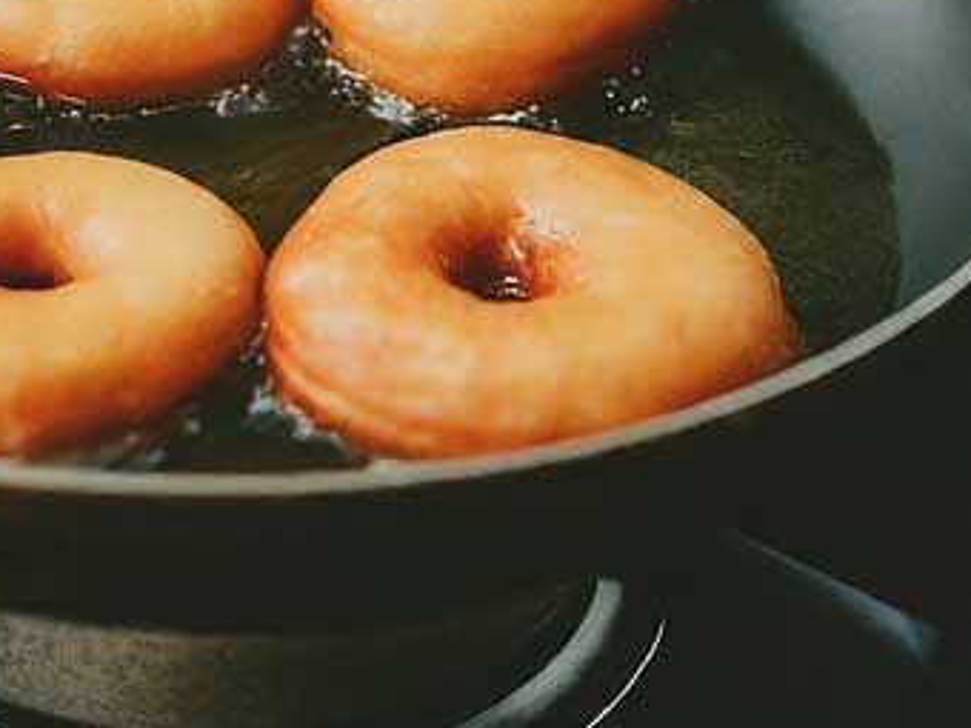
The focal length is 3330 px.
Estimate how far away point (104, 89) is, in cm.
66.2
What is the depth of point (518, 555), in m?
0.502
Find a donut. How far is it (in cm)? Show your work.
Position in the image: (512, 298)
Edges: (267, 304), (781, 292)
Size in the image = sqrt((781 - 267)**2 + (304 - 292)**2) = 514 px
True size ~ 8.9 cm
Depth = focal length * true size / size in the image = 3330 * 8.9 / 514 = 57.7 cm
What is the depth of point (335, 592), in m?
0.500
